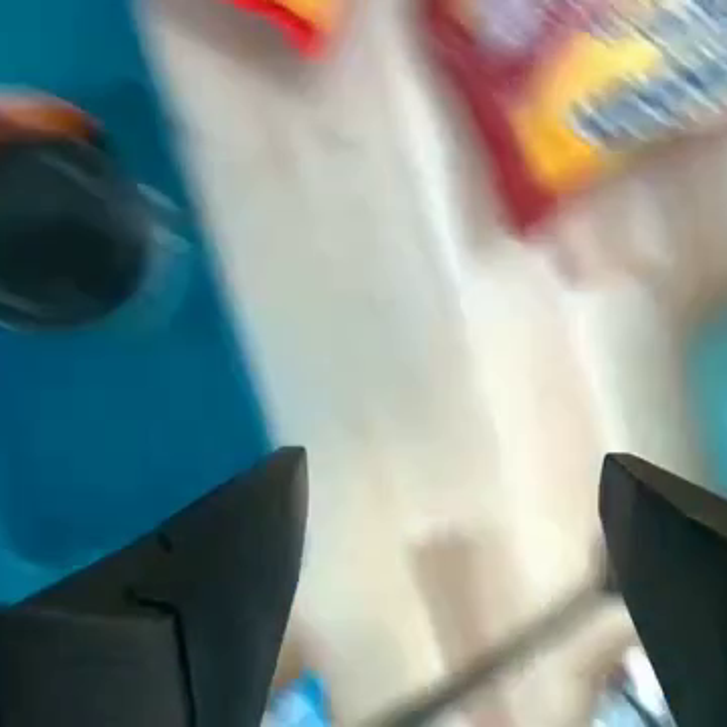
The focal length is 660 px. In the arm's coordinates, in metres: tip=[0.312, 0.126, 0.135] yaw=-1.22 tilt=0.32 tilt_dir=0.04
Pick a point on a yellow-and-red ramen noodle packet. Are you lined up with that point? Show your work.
Yellow-and-red ramen noodle packet: at (590, 79)
Where the gripper would land: (385, 393)
Error right in the image ≈ 0.057 m
Error up in the image ≈ 0.101 m
Image right, in the arm's axes = (cos(yaw), sin(yaw)) = (cos(-1.22), sin(-1.22)) = (0.344, -0.939)
Image up, in the arm's axes = (-sin(yaw), cos(yaw)) = (0.939, 0.344)
Move = error right * image right + error up * image up = 0.057 * (0.344, -0.939) + 0.101 * (0.939, 0.344) = (0.114, -0.019) m
Target = tip + move = (0.312, 0.126) + (0.114, -0.019) = (0.426, 0.107) m
Distance to move = sqrt(0.114^2 + (-0.019)^2) = 0.116 m
Lined up (within 0.02 m)? 0.116 >= 0.02, so no
